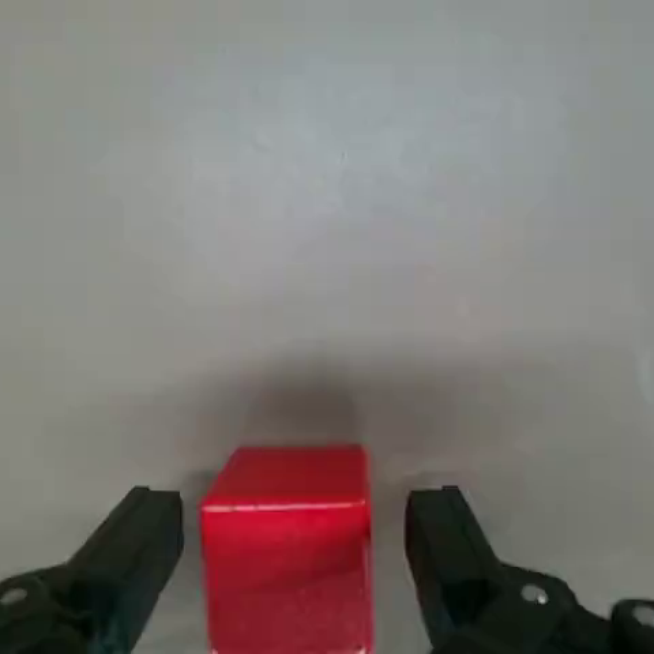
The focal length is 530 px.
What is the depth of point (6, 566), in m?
0.205
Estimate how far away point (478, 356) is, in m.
0.190
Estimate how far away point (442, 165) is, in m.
0.183
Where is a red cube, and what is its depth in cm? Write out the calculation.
Position in the image: (286, 510)
Edge pixels: (204, 551), (370, 549)
Apparent size = √((370 - 204)² + (551 - 549)²) = 166 px
Actual size ≈ 4.7 cm
Distance = focal length · actual size / apparent size = 530 · 4.7 / 166 = 15.0 cm
